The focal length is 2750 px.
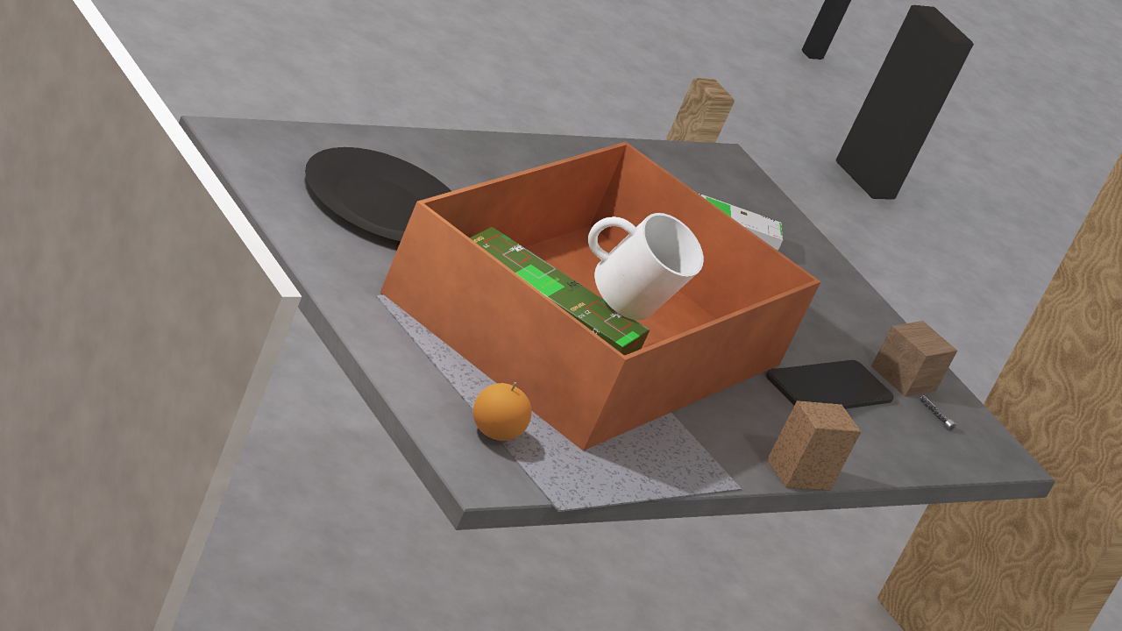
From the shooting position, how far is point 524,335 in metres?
2.895

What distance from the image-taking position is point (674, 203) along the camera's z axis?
3.229m

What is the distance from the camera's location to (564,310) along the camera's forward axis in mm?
2864

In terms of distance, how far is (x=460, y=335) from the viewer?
2.946 meters

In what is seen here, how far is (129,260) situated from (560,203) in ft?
2.370

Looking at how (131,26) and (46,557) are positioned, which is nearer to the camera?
(46,557)

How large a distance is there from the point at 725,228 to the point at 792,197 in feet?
8.341

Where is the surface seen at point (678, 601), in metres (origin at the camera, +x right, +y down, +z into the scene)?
(0.185, 0.449, 4.321)

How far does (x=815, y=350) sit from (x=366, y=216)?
0.563 m

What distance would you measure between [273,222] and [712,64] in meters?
3.199

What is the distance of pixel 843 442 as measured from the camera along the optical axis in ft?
9.739

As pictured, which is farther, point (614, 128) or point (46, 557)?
point (614, 128)

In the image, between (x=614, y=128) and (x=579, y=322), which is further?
(x=614, y=128)

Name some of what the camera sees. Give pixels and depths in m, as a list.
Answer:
- phone [831, 384]: 3.194 m
- block [913, 358]: 3.239 m

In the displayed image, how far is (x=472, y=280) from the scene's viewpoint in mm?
2921

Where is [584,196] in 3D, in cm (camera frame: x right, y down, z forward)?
(2.7, -14.0, 324.5)

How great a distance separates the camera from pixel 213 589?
12.828 feet

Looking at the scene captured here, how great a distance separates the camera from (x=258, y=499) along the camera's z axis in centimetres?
412.9
